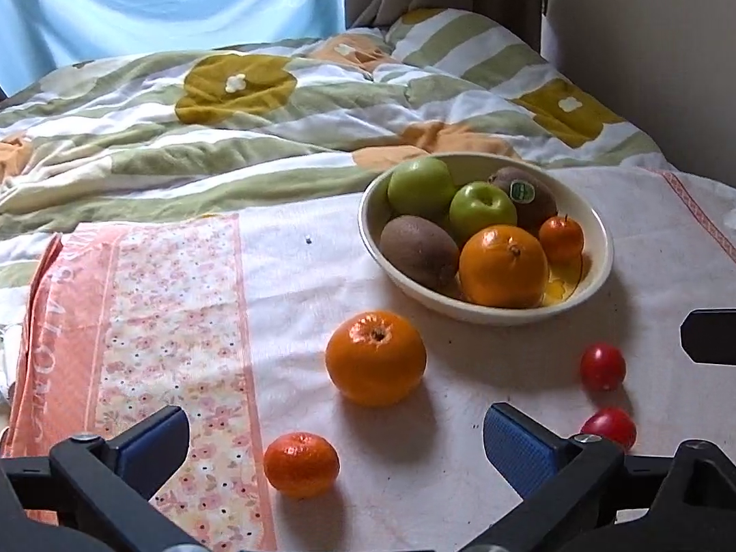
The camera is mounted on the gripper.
I need to know whether the smaller orange fruit seen at x=300, y=461 is narrow enough for fingers that open to 1.6 cm. Is it? Answer yes or no.
no
Which way sideways should the red tomato seen at x=603, y=363 move so that it sits halfway across the photo horizontally?
left
Would a person carrying the red tomato seen at x=603, y=363 over to the smaller orange fruit seen at x=300, y=461 have to move it toward the right or the left side of the photo?
left
Which vertical direction in the frame gets the red tomato seen at x=603, y=363 over to the smaller orange fruit seen at x=300, y=461?
down
